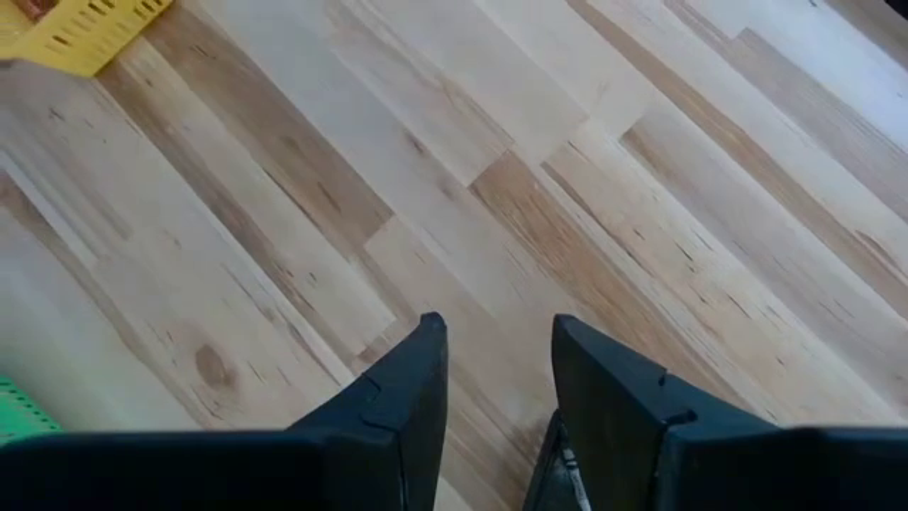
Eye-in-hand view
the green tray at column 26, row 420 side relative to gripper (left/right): Left.
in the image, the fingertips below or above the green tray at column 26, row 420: Above.
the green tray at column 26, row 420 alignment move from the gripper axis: Left 27.7 centimetres and down 13.5 centimetres.
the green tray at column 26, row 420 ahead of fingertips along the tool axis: 12.8 centimetres.
